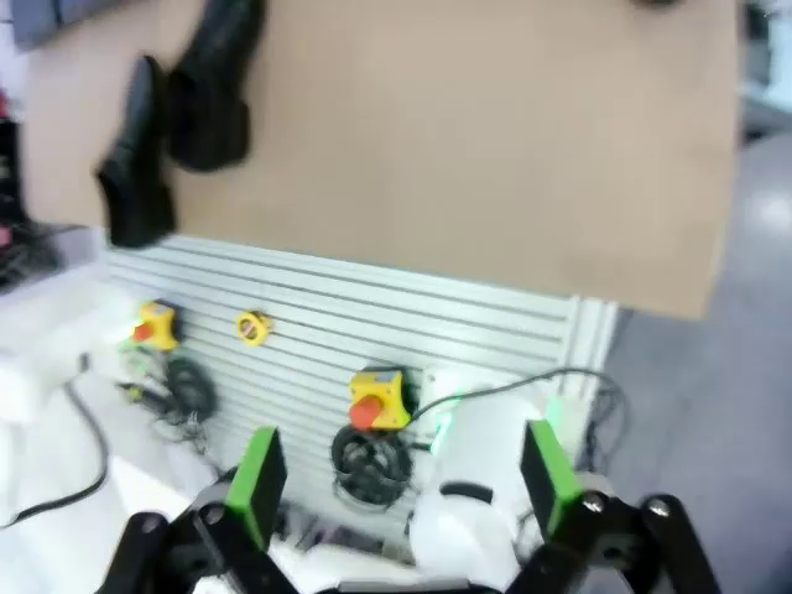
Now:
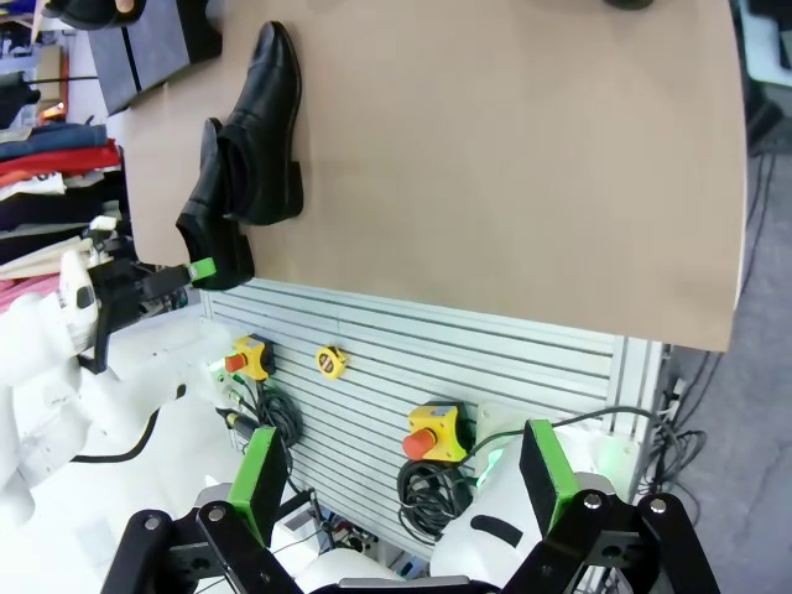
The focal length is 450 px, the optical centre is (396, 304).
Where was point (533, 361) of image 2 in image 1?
[484, 325]
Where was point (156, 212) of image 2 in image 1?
[59, 163]
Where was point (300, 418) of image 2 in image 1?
[215, 390]
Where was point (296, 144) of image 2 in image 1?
[248, 86]
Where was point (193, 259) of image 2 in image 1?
[114, 211]
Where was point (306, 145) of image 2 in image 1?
[261, 88]
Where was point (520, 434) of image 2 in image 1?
[467, 398]
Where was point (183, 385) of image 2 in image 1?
[84, 360]
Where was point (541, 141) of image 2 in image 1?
[540, 109]
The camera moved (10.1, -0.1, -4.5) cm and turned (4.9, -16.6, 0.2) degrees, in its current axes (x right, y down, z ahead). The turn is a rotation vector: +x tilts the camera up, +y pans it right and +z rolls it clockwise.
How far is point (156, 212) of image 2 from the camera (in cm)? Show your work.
In image 1: (59, 163)
Lens distortion: too large to triangulate
Estimated depth: about 88.9 cm
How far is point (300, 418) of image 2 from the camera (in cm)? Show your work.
In image 1: (215, 390)
Lens distortion: too large to triangulate
Estimated depth: about 97.5 cm
